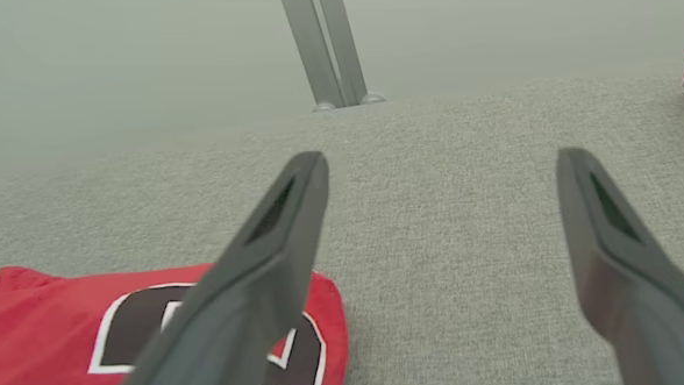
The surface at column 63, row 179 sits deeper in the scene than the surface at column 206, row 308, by 425 mm.
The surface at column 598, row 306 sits 84 mm from the camera.
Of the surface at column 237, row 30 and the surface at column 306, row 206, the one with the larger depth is the surface at column 237, row 30.
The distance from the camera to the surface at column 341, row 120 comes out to 456 mm.
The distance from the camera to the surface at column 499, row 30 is 715 mm.
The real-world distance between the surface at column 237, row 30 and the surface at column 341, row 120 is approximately 387 mm.
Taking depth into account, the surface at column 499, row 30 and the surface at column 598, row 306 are 691 mm apart.
